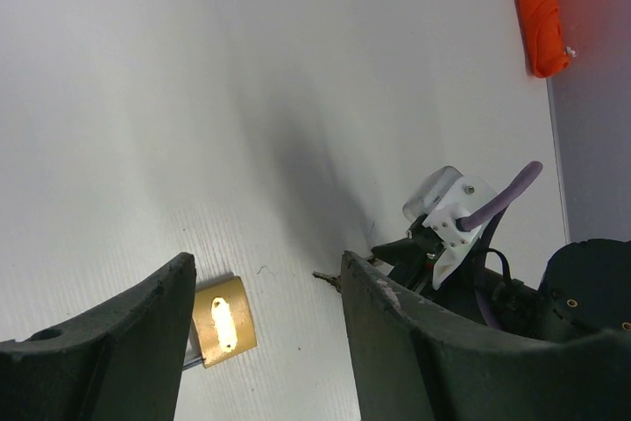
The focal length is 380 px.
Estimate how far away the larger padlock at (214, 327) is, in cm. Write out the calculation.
Physical size ~ 6.6 cm
Edges: (204, 287), (222, 360)
Size in pixels = sqrt((222 - 204)**2 + (360 - 287)**2) = 75 px
Distance = focal length * physical size / size in pixels = 380 * 6.6 / 75 = 33.4 cm
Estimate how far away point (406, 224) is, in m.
0.432
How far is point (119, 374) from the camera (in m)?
0.074
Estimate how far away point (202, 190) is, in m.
0.326
